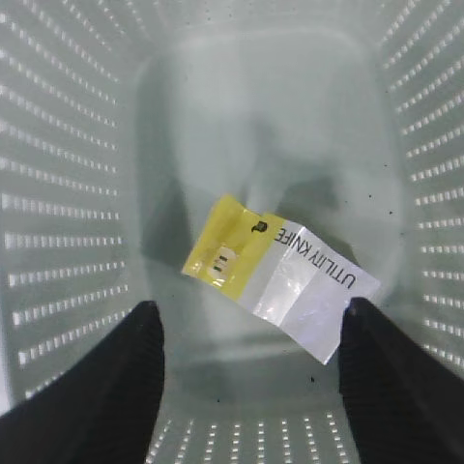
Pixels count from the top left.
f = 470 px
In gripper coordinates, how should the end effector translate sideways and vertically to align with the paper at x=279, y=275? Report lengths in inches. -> 0.5 inches right, 1.1 inches down.
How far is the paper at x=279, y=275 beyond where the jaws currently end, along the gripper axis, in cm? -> 6.1 centimetres.
